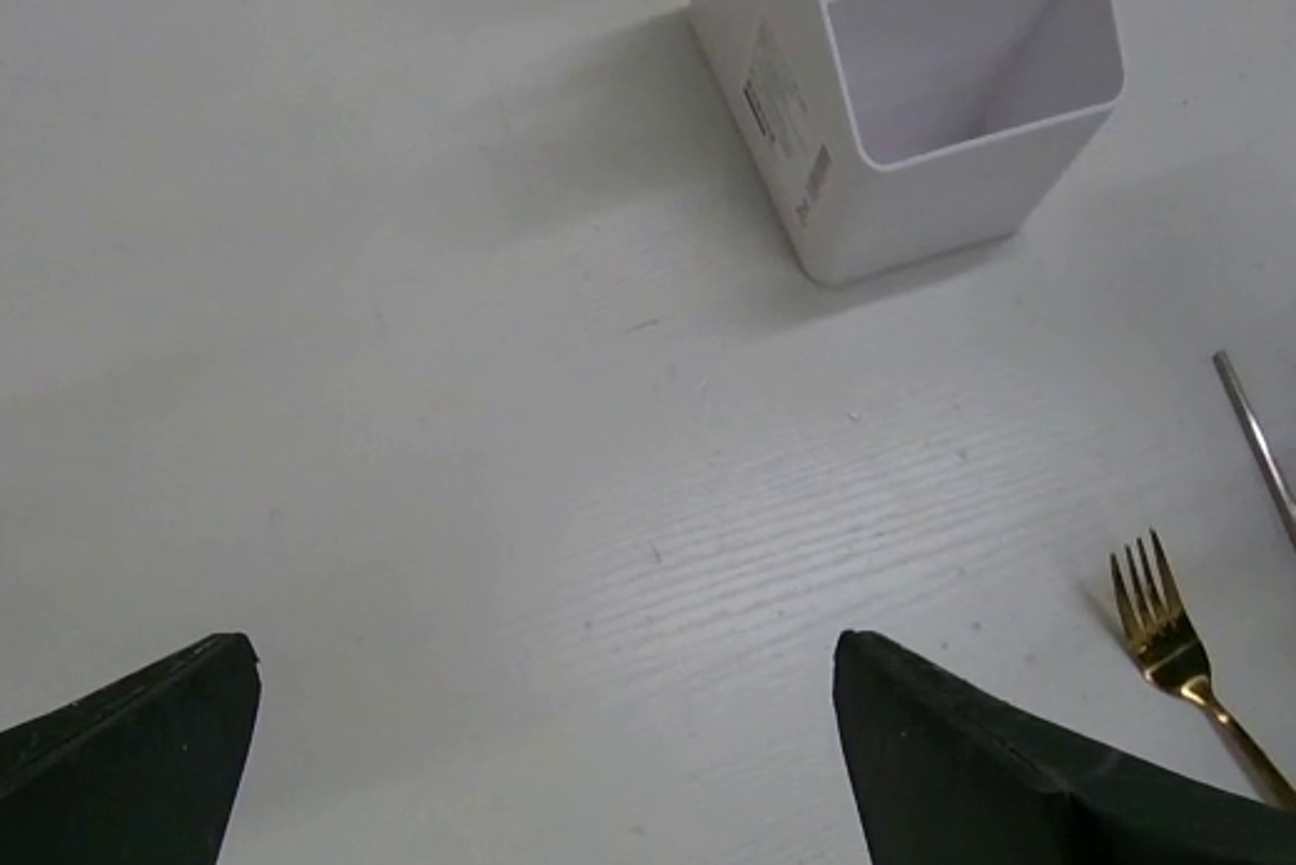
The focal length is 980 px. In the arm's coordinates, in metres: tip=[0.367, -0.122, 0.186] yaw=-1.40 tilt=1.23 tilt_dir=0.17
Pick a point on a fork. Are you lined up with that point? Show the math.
Fork: at (1162, 644)
Where the gripper would land if lowered vertically: (559, 777)
Error right in the picture ≈ 0.203 m
Error up in the picture ≈ 0.042 m
Picture right, in the arm's axes = (cos(yaw), sin(yaw)) = (cos(-1.40), sin(-1.40)) = (0.170, -0.985)
Picture up, in the arm's axes = (-sin(yaw), cos(yaw)) = (0.985, 0.170)
Move = error right × picture right + error up × picture up = 0.203 × (0.170, -0.985) + 0.042 × (0.985, 0.170) = (0.076, -0.193) m
Goal = tip + move = (0.367, -0.122) + (0.076, -0.193) = (0.443, -0.315) m
Length of the move = √(0.076² + (-0.193)²) = 0.207 m
Lined up (within 0.02 m)? 0.207 ≥ 0.02, so no
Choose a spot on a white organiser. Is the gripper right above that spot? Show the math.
White organiser: at (913, 110)
Where the gripper would land if lowered vertically: (559, 777)
Error right in the picture ≈ 0.128 m
Error up in the picture ≈ 0.231 m
Picture right, in the arm's axes = (cos(yaw), sin(yaw)) = (cos(-1.40), sin(-1.40)) = (0.170, -0.985)
Picture up, in the arm's axes = (-sin(yaw), cos(yaw)) = (0.985, 0.170)
Move = error right × picture right + error up × picture up = 0.128 × (0.170, -0.985) + 0.231 × (0.985, 0.170) = (0.249, -0.087) m
Goal = tip + move = (0.367, -0.122) + (0.249, -0.087) = (0.616, -0.209) m
Length of the move = √(0.249² + (-0.087)²) = 0.264 m
Lined up (within 0.02 m)? 0.264 ≥ 0.02, so no
